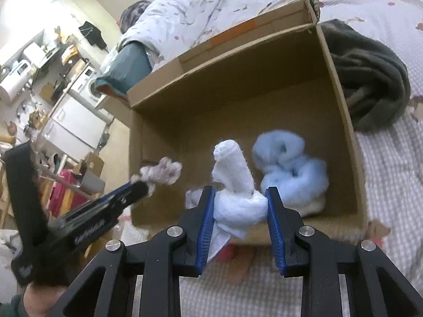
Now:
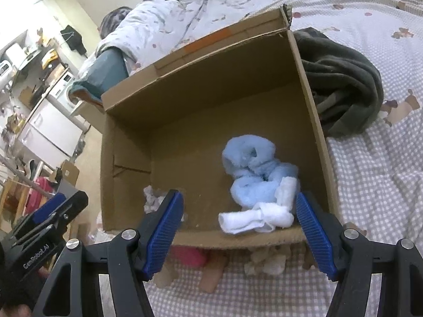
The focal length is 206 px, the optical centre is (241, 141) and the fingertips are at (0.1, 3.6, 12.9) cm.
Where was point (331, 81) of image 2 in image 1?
[358, 75]
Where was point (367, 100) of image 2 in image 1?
[394, 95]
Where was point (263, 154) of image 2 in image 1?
[293, 150]
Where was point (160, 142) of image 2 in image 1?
[188, 136]
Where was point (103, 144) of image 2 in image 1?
[131, 139]
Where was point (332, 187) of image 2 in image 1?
[360, 183]
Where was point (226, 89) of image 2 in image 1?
[255, 84]
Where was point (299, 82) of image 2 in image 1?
[329, 78]
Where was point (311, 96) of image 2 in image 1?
[341, 93]
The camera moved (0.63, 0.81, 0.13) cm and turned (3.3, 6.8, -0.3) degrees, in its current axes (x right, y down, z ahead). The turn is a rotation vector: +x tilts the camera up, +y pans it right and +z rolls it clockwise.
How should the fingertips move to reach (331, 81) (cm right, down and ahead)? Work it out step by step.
Match in image 1: (358, 75)
Lens distortion: too large to triangulate
Depth by eye ≈ 23.6 cm
Right of the camera ≈ 11.5 cm
Down from the camera ≈ -7.6 cm
Offset = (right, down, depth) - fingertips = (11.5, -7.6, 23.6) - (0.1, 3.6, 12.9) = (11.4, -11.2, 10.7) cm
Between the fingers? no
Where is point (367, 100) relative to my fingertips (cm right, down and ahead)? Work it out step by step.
Match in image 1: (394, 95)
Lens distortion: too large to triangulate
Depth by eye ≈ 22.0 cm
Right of the camera ≈ 15.9 cm
Down from the camera ≈ -5.1 cm
Offset = (right, down, depth) - fingertips = (15.9, -5.1, 22.0) - (0.1, 3.6, 12.9) = (15.8, -8.7, 9.1) cm
Between the fingers? no
